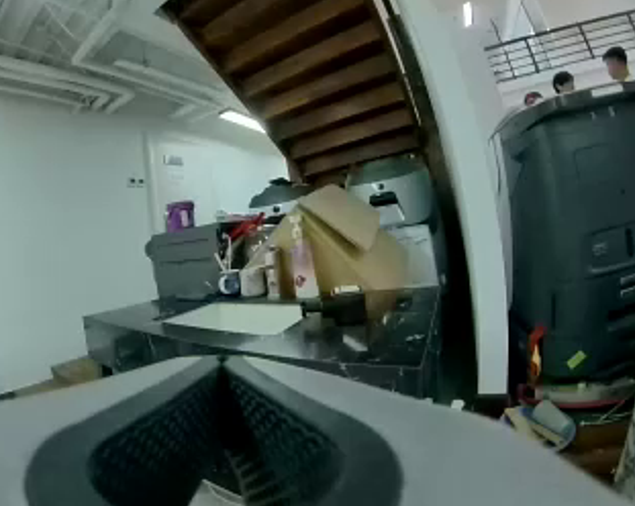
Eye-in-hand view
Along the camera's viewing axis, the spot at x=282, y=54 is 2.01 m out.
A string stretched from the spot at x=127, y=345 to the spot at x=86, y=164 would measure 2.38 m.
The straight-line distance between the spot at x=215, y=58 and the spot at x=503, y=211 is 2.11 m.
The distance from the camera to the spot at x=127, y=345 is 0.73 m.
From the viewpoint of this photo, the spot at x=215, y=58 is 1.95 m away.
